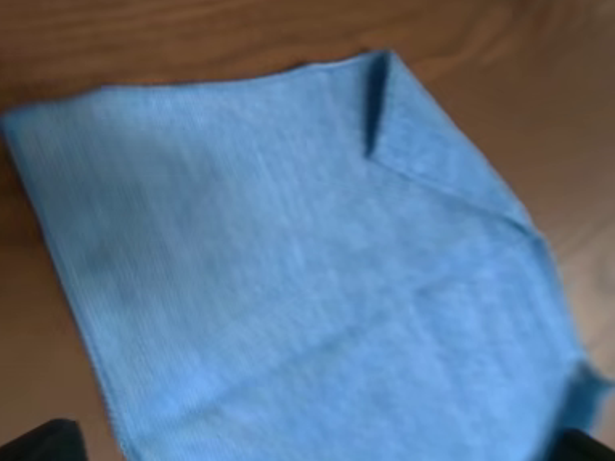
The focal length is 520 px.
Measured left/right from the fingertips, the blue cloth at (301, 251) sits 0.005 m to the left.
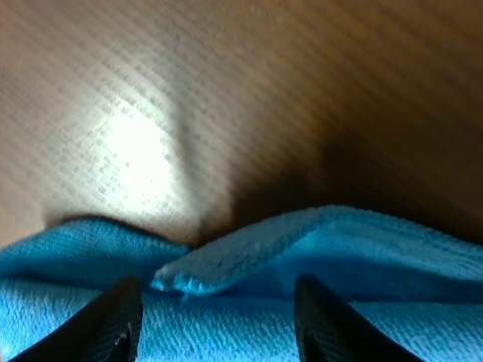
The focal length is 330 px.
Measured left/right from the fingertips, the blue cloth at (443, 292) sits 0.078 m to the right.
